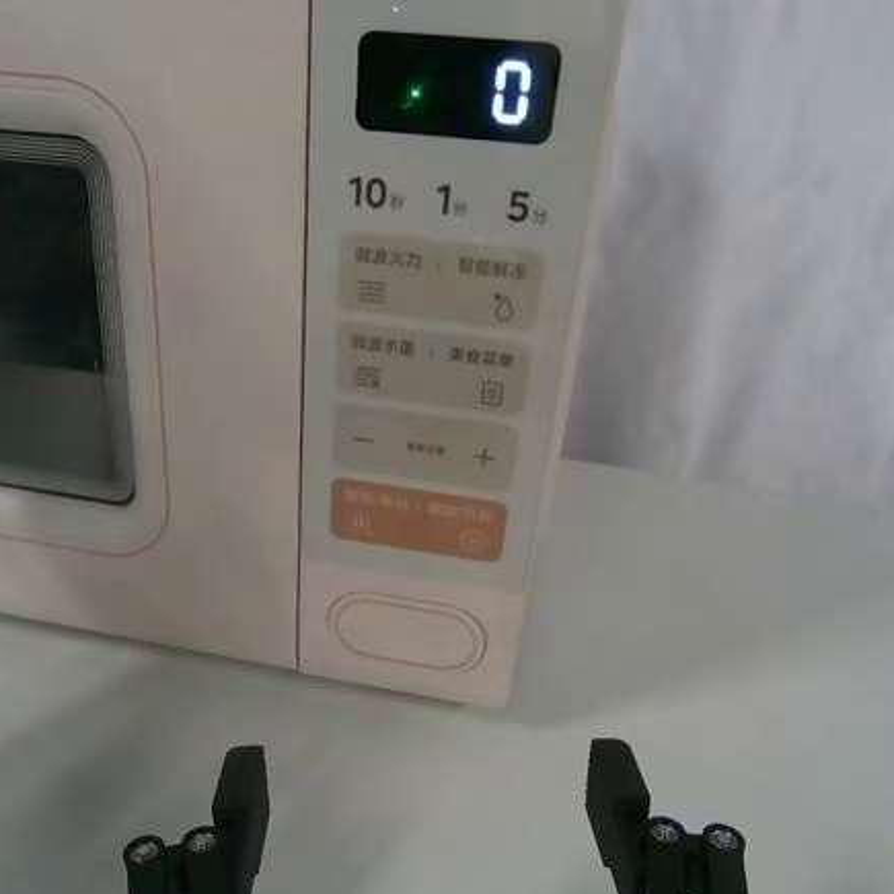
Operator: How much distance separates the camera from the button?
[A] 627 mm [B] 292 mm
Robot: B
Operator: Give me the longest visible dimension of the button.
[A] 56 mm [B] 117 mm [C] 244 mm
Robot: A
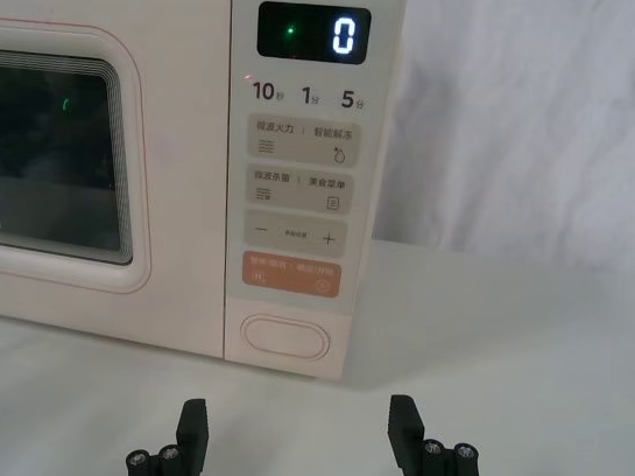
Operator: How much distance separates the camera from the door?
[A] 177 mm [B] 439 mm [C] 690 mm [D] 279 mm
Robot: D
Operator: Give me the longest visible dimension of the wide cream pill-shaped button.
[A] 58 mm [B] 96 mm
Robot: A
